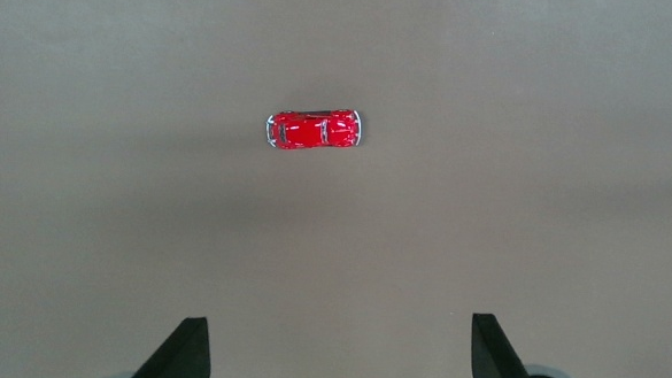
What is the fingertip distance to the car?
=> about 38.7 centimeters
